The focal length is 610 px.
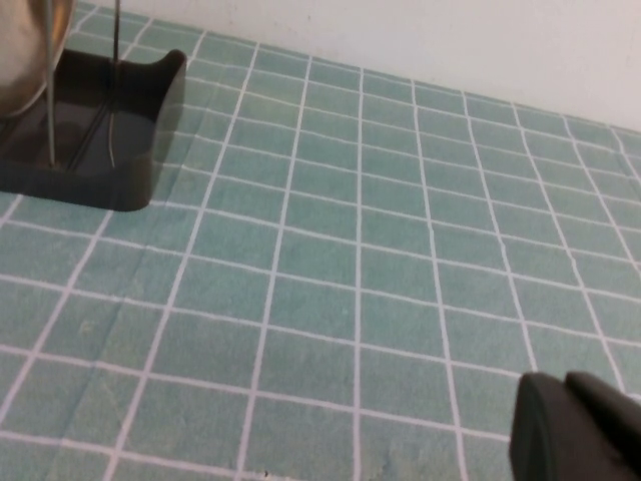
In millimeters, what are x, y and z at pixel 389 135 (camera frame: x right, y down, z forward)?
(56, -94, 482)

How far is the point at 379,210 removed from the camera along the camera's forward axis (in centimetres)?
40.2

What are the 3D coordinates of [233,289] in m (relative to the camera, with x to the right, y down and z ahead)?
(-0.045, 0.019, 0.321)

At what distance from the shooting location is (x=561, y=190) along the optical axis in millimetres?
472

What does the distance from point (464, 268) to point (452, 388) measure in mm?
96

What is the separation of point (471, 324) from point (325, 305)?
8.4cm

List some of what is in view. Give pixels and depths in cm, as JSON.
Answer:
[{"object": "lid", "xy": [25, 60], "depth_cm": 37.8}, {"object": "rack", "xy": [135, 111], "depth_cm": 42.5}]

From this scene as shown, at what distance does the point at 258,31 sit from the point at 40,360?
38.9cm

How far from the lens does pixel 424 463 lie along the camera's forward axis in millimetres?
269

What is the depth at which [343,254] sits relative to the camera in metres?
0.362

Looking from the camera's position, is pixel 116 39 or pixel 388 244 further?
pixel 116 39

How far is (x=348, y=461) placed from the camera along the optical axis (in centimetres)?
26.2

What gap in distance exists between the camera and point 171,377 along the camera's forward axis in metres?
0.272

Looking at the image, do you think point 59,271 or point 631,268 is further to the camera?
point 631,268

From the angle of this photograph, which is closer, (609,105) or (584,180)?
(584,180)

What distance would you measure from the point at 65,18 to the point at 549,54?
40.5 centimetres

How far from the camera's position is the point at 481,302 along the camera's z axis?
0.356 metres

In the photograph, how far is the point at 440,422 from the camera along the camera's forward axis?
0.287 m
